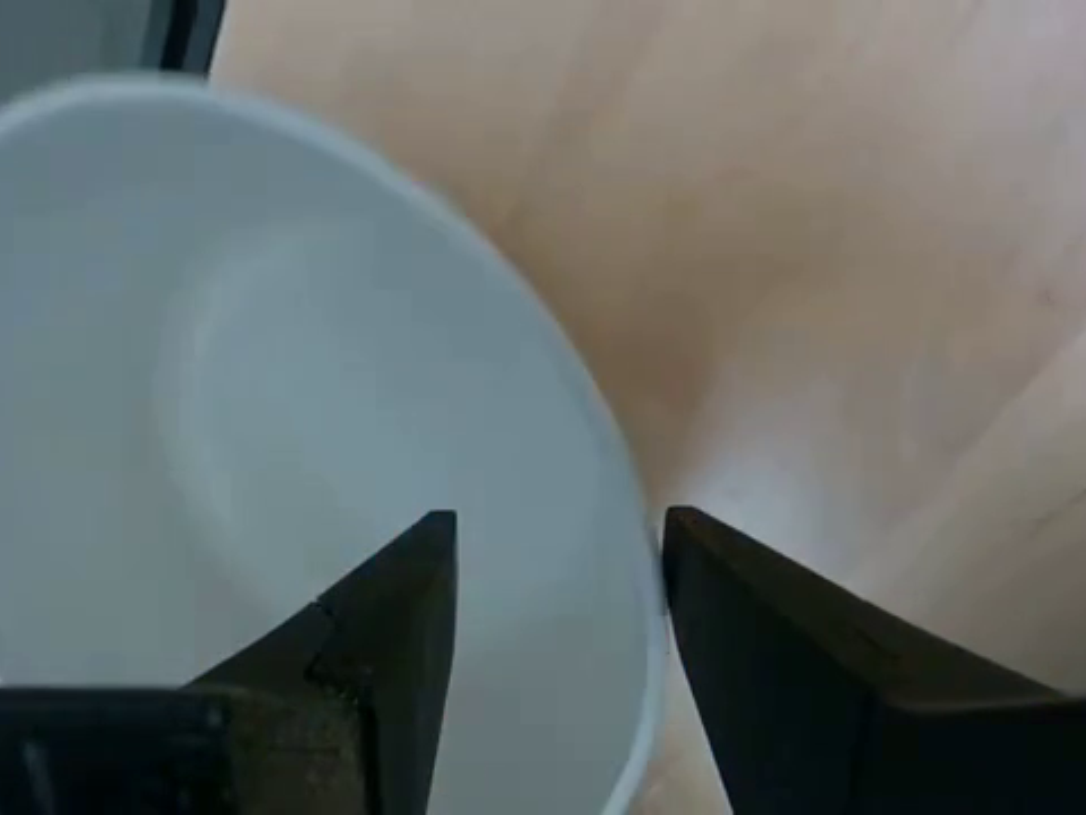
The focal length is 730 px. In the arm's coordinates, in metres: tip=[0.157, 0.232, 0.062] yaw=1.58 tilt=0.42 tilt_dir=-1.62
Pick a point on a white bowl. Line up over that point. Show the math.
White bowl: pixel (225, 361)
Spot straight below the gripper: (654, 407)
Gap right in the image ~ -0.119 m
Gap up in the image ~ 0.000 m
Image right, in the arm's axes = (cos(yaw), sin(yaw)) = (cos(1.58), sin(1.58)) = (-0.009, 1.000)
Image up, in the arm's axes = (-sin(yaw), cos(yaw)) = (-1.000, -0.009)
Move = gap right * image right + gap up * image up = -0.119 * (-0.009, 1.000) + 0.000 * (-1.000, -0.009) = (0.001, -0.119) m
Goal = tip + move = (0.157, 0.232) + (0.001, -0.119) = (0.158, 0.113) m
Distance to move = sqrt(0.001**2 + (-0.119)**2) = 0.119 m
Lined up to begin with (within 0.02 m)? 0.119 >= 0.02, so no
